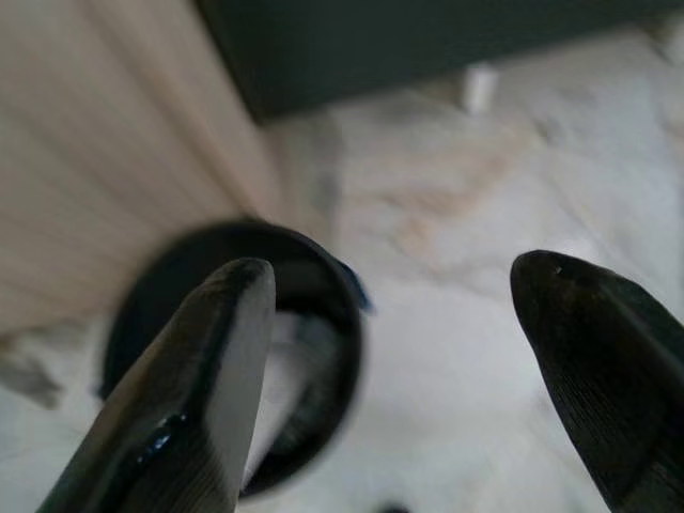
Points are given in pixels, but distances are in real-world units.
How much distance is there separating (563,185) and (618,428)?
0.829m

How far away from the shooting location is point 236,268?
0.087 m

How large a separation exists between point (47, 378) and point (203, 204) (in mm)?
606

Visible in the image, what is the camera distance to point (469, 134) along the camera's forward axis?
33.19 inches

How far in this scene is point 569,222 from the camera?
0.773 m

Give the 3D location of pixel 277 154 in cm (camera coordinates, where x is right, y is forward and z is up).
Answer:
(-11.7, 76.1, 17.3)

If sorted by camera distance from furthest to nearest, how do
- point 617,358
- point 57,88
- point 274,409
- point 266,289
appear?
1. point 274,409
2. point 57,88
3. point 266,289
4. point 617,358

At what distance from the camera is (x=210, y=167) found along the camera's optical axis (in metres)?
0.429

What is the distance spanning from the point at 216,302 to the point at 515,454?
69.5 cm

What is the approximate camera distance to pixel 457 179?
81.8cm

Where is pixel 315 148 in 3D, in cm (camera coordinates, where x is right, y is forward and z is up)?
(-5.7, 87.4, 21.1)

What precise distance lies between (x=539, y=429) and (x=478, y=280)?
244 mm

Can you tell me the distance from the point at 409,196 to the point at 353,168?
12.5cm

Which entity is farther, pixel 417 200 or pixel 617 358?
pixel 417 200

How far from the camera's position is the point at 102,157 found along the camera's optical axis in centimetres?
37.8

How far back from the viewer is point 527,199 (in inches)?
31.22

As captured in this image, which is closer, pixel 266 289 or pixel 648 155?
pixel 266 289

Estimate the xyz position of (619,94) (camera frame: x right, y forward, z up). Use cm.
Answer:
(53.1, 83.7, 30.6)

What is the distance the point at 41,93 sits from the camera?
30.5cm

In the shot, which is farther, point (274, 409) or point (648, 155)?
point (648, 155)

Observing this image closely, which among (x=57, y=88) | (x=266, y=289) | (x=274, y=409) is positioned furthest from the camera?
(x=274, y=409)

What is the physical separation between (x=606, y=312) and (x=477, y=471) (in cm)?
67.0

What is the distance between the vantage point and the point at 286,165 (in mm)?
869
